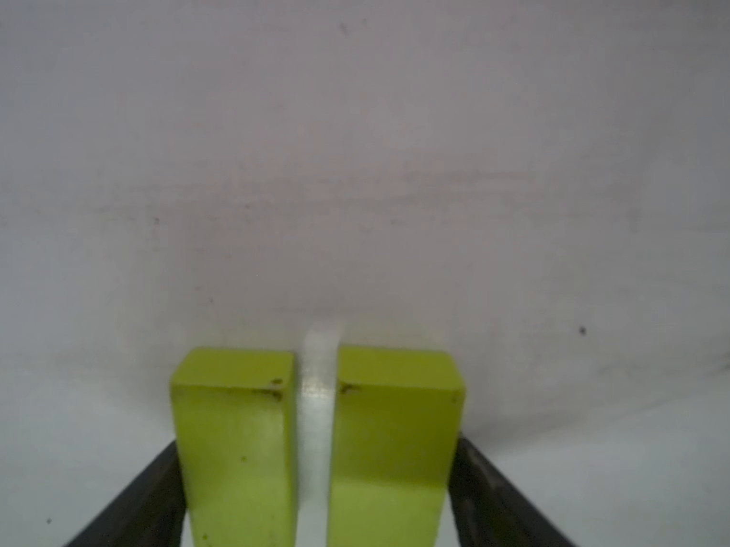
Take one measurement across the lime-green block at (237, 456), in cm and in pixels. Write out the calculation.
True size ≈ 2.9 cm
Endpoints: (179, 457), (295, 456)
Size in pixels = √((295 - 179)² + (457 - 456)²) = 116 px
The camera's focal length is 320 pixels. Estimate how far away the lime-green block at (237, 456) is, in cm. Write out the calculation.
Depth = focal length × true size / size in pixels = 320 × 2.9 / 116 = 8.0 cm
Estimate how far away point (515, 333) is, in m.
0.083
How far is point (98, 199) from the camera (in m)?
0.079
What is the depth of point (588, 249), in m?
0.075
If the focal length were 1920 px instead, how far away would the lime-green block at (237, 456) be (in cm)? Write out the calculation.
Depth = focal length × true size / size in pixels = 1920 × 2.9 / 116 = 48.0 cm
